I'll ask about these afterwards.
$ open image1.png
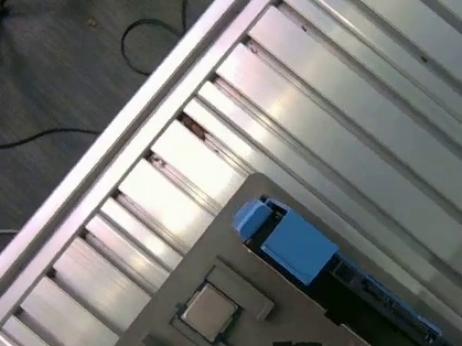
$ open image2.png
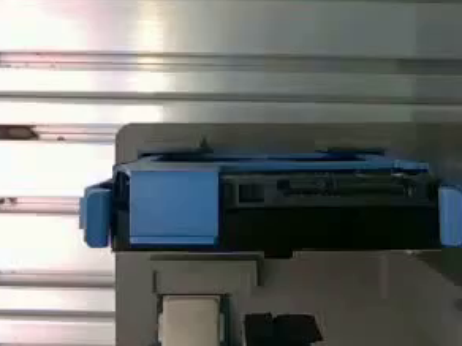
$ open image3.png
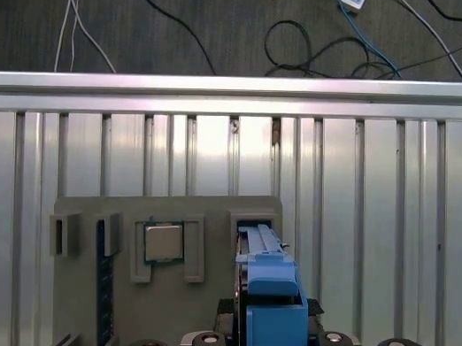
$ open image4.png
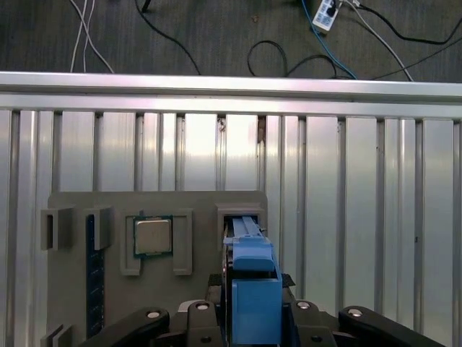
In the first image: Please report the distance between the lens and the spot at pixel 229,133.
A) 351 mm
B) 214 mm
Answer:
A
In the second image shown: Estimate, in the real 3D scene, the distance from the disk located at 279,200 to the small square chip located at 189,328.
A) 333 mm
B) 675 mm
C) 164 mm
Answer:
C
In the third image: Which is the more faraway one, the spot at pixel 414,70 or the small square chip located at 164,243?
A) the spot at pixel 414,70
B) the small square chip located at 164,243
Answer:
A
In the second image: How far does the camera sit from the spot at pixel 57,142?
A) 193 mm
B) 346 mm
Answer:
B
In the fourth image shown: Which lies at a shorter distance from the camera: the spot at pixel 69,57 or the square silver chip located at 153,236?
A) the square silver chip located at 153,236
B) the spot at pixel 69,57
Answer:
A
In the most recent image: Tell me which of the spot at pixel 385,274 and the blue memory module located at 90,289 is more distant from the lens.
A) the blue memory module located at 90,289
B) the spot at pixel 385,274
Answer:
B
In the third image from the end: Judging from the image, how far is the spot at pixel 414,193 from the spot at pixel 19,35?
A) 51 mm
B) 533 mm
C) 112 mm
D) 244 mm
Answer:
D
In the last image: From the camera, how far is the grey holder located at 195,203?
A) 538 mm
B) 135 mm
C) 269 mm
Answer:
C
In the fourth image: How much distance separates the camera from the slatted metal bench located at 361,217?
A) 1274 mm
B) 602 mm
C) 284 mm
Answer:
C
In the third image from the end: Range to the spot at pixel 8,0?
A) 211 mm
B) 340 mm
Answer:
B
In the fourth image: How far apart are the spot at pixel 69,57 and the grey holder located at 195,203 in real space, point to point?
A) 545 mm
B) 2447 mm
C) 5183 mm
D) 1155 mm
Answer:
D
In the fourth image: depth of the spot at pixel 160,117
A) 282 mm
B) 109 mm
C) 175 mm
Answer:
A
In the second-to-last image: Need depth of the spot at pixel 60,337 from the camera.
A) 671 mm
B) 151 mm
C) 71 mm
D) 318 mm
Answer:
D
